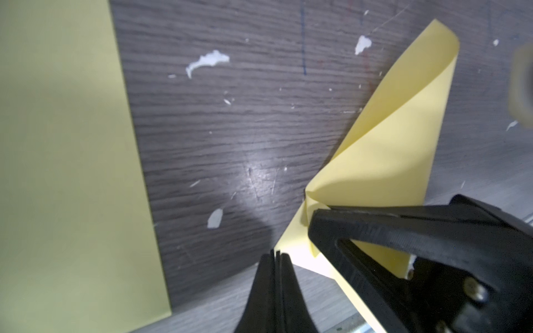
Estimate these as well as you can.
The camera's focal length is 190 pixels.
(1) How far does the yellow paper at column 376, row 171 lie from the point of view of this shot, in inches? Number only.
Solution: 4.2
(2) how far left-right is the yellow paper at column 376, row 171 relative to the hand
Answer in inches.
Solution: right 2.4
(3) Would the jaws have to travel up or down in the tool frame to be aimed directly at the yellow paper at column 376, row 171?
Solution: up
